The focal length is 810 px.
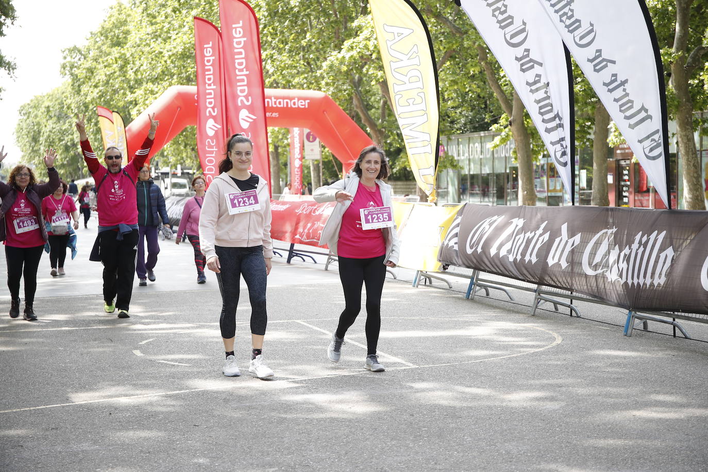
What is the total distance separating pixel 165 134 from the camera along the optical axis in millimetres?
18656

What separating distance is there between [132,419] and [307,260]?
12302 mm

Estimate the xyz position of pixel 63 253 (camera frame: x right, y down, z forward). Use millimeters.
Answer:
(-5286, 314, 14695)

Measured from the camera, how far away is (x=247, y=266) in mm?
6301

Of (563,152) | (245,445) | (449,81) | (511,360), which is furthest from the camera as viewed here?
(449,81)

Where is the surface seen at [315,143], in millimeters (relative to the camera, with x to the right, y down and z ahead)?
(-1477, -3512, 30703)

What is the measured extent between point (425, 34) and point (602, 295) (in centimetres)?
616

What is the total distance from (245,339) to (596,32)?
201 inches

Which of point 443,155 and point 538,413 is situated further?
point 443,155

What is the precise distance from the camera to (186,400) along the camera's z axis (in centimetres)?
569

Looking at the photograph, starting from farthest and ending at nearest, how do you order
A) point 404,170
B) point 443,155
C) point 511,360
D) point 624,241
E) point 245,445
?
point 404,170, point 443,155, point 624,241, point 511,360, point 245,445

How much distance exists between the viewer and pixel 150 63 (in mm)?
36094

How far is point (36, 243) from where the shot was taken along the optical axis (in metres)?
9.55

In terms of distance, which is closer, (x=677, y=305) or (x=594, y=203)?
(x=677, y=305)

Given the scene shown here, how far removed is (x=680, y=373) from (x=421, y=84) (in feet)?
25.5

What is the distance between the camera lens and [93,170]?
896 cm

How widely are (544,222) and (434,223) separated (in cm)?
278

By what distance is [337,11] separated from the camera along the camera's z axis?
28484 millimetres

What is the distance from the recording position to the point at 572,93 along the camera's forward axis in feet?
32.9

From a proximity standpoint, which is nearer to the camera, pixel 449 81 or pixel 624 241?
pixel 624 241

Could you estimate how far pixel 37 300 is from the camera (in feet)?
36.9

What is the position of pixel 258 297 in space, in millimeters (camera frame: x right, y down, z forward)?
(-745, 480, 6305)

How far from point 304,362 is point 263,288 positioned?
0.98 m
